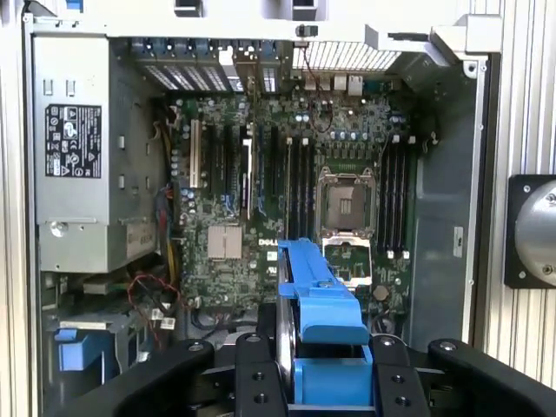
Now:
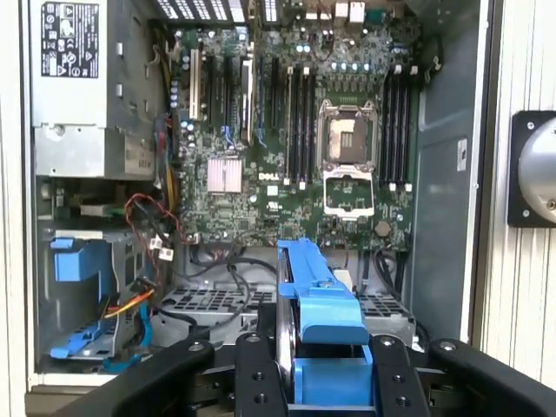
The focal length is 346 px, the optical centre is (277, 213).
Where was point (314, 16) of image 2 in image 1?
[313, 87]
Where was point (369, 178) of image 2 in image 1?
[367, 245]
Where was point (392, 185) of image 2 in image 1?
[390, 253]
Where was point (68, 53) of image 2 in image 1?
[71, 154]
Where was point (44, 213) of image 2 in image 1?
[48, 302]
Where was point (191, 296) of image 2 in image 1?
hidden
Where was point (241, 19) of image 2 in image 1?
[241, 89]
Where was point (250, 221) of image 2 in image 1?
[250, 286]
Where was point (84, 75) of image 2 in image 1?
[87, 175]
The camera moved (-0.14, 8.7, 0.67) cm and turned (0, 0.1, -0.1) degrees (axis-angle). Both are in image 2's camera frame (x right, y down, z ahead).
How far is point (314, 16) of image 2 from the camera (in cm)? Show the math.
In image 1: (313, 87)
Lens distortion: small
Corrected for the turn = (313, 87) rotated by (0, -0.1, 0.1) degrees = (313, 87)
Parallax in y = 87 - 16 = 71 px
Pixels from centre = 87 - 213 = -126 px
Depth = (focal length · move down - pixels from centre · move ahead) / parallax = (346 · 8.7 - (-126) · 0.67) / 71 = (3010.2 - (-84.42)) / 71 = 3094.62 / 71 = 43.6 cm
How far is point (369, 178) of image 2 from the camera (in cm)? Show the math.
In image 1: (367, 245)
Lens distortion: small
Corrected for the turn = (367, 245) rotated by (0, -0.1, 0.1) degrees = (366, 245)
Parallax in y = 245 - 178 = 67 px
Pixels from centre = 245 - 213 = 32 px
Depth = (focal length · move down - pixels from centre · move ahead) / parallax = (346 · 8.7 - 32 · 0.67) / 67 = (3010.2 - 21.44) / 67 = 2988.76 / 67 = 44.6 cm
